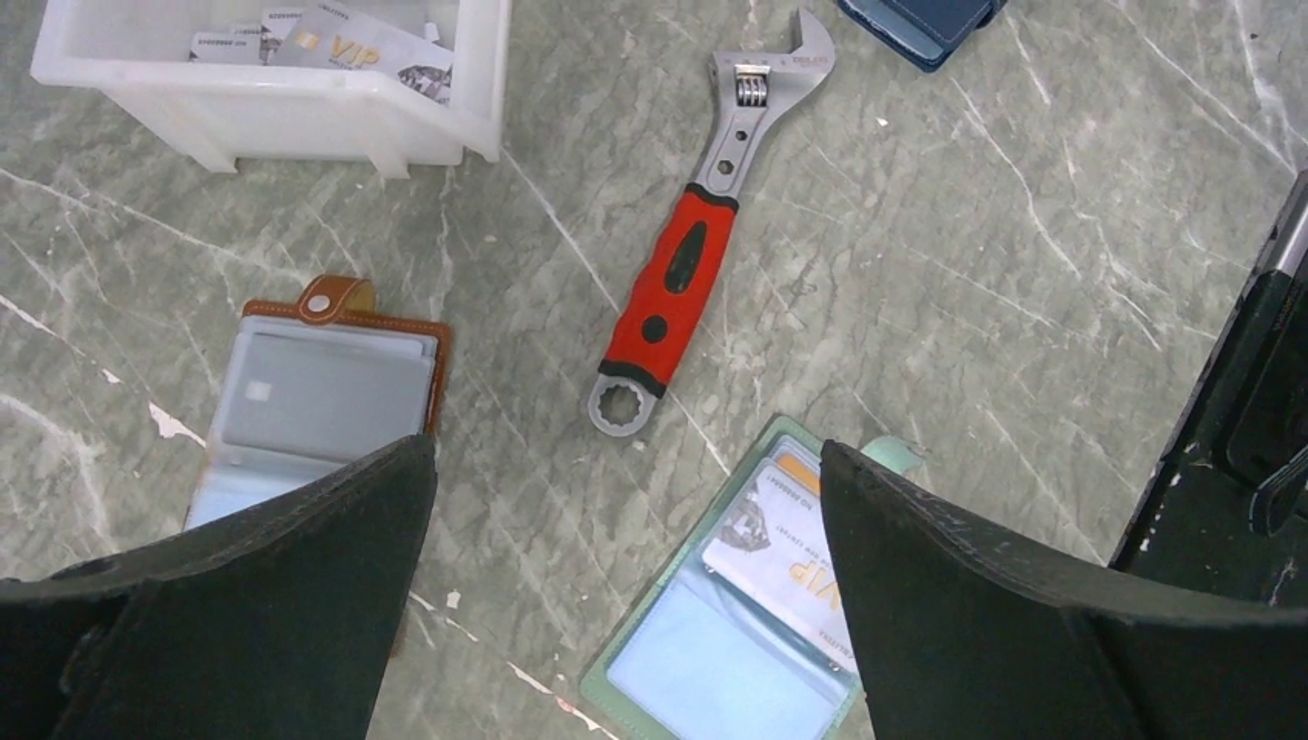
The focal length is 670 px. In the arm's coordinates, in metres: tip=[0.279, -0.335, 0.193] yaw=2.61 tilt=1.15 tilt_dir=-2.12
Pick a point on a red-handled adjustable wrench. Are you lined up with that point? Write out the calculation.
Red-handled adjustable wrench: at (765, 80)
Where the gripper would land, going straight down: (625, 506)
Gap right in the image ~ 0.069 m
Gap up in the image ~ 0.224 m
Image right, in the arm's axes = (cos(yaw), sin(yaw)) = (cos(2.61), sin(2.61)) = (-0.862, 0.507)
Image up, in the arm's axes = (-sin(yaw), cos(yaw)) = (-0.507, -0.862)
Move = gap right * image right + gap up * image up = 0.069 * (-0.862, 0.507) + 0.224 * (-0.507, -0.862) = (-0.173, -0.158) m
Target = tip + move = (0.279, -0.335) + (-0.173, -0.158) = (0.106, -0.493) m
Distance to move = sqrt((-0.173)**2 + (-0.158)**2) = 0.234 m
Lined up (within 0.02 m)? 0.234 >= 0.02, so no
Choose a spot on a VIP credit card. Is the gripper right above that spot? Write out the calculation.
VIP credit card: at (765, 554)
Where the gripper would land, going straight down: (625, 506)
Gap right in the image ~ 0.064 m
Gap up in the image ~ -0.020 m
Image right, in the arm's axes = (cos(yaw), sin(yaw)) = (cos(2.61), sin(2.61)) = (-0.862, 0.507)
Image up, in the arm's axes = (-sin(yaw), cos(yaw)) = (-0.507, -0.862)
Move = gap right * image right + gap up * image up = 0.064 * (-0.862, 0.507) + (-0.020) * (-0.507, -0.862) = (-0.045, 0.050) m
Target = tip + move = (0.279, -0.335) + (-0.045, 0.050) = (0.234, -0.285) m
Distance to move = sqrt((-0.045)**2 + 0.050**2) = 0.067 m
Lined up (within 0.02 m)? 0.067 >= 0.02, so no
